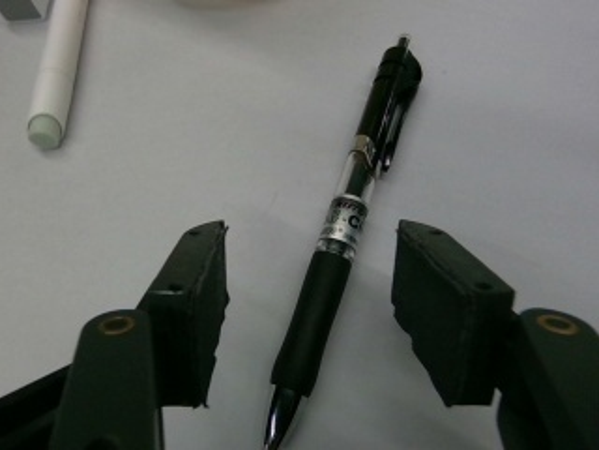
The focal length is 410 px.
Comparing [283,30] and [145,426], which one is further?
[283,30]

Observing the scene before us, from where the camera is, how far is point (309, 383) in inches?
4.19

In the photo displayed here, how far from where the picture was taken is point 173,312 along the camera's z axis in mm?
66

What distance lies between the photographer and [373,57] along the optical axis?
16.3 cm

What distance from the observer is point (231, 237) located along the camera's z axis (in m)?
0.130

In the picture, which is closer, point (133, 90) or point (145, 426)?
point (145, 426)

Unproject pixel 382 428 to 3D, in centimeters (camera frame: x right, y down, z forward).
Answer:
(2.1, 5.2, 10.6)

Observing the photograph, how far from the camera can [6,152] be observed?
14.7cm

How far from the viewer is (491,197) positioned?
5.31 inches

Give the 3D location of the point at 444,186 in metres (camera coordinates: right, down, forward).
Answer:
(0.048, -0.013, 0.137)

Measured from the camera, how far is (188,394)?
7.0 centimetres

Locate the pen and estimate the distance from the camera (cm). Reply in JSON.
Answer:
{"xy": [349, 220], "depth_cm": 12.4}

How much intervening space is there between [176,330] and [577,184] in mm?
134

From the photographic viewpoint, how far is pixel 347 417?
0.351 ft

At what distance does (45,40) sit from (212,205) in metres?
0.105

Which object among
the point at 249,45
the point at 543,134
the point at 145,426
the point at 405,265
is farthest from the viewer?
the point at 249,45

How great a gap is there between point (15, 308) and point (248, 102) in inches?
4.16

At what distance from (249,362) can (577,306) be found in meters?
0.094
